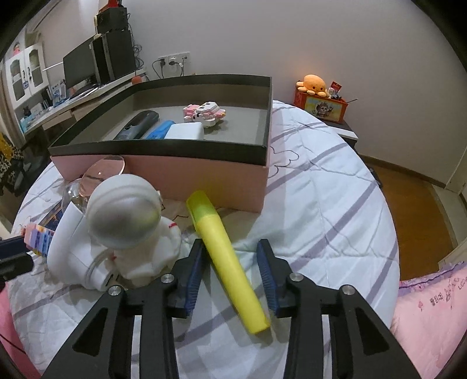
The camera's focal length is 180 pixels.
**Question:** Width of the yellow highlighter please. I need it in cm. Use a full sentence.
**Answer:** To grasp the yellow highlighter, the gripper must open about 1.4 cm.

